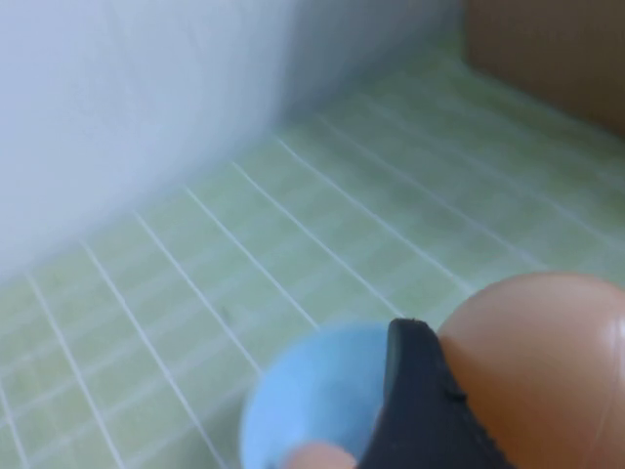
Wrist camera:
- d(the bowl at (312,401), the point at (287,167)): 28 centimeters
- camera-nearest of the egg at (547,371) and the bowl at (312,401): the egg
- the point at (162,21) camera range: 48 centimeters
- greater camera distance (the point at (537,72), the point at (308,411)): the point at (537,72)
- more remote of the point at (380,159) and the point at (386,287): the point at (380,159)
